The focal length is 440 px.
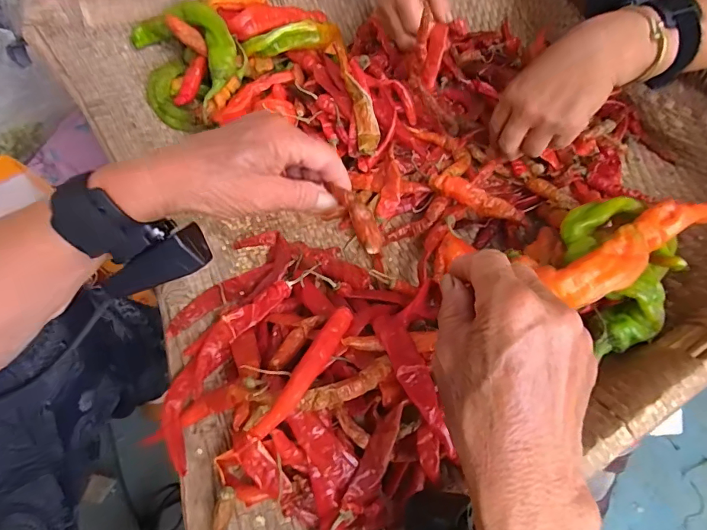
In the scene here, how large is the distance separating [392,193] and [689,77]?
12.80 inches

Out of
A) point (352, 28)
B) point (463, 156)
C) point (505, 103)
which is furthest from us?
point (352, 28)

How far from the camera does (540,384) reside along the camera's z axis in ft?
0.62

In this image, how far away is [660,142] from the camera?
499 millimetres

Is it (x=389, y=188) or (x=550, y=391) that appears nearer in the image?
(x=550, y=391)

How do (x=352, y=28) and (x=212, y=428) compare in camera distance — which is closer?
(x=212, y=428)

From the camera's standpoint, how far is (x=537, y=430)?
0.18 metres

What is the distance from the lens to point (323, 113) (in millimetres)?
444

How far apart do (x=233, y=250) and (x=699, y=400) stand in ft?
2.63

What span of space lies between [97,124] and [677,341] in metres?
0.56

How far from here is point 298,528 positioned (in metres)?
0.28

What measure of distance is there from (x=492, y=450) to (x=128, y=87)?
0.52m

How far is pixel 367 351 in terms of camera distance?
0.30 metres

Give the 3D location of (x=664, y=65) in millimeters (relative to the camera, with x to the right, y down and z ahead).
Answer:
(261, -168, 368)

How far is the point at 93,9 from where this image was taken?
0.49 metres

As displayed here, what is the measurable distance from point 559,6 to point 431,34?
24.3cm

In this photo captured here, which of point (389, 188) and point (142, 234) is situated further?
point (389, 188)

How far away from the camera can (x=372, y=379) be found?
0.917ft

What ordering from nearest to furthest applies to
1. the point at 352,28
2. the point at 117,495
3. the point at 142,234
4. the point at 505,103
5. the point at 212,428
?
1. the point at 142,234
2. the point at 212,428
3. the point at 505,103
4. the point at 352,28
5. the point at 117,495

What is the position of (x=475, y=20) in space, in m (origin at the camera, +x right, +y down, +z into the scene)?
(0.168, -0.337, 0.604)

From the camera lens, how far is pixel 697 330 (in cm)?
29.5

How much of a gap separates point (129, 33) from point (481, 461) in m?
0.56

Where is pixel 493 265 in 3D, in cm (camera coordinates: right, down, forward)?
(6.9, 0.0, 21.7)
